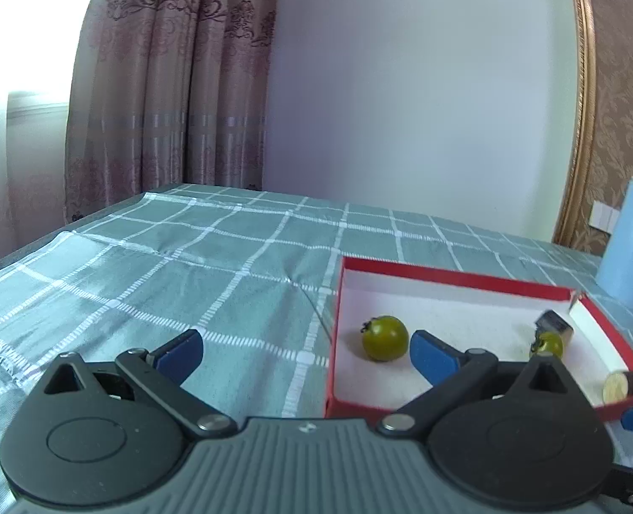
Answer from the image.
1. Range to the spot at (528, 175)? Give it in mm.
933
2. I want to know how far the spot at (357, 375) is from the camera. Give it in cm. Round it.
21
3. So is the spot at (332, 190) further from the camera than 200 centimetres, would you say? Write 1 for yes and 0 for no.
0
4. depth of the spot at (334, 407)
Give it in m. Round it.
0.15
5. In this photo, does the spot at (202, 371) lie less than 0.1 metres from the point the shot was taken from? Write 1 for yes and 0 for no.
0
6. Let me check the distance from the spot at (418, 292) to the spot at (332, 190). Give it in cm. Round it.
100
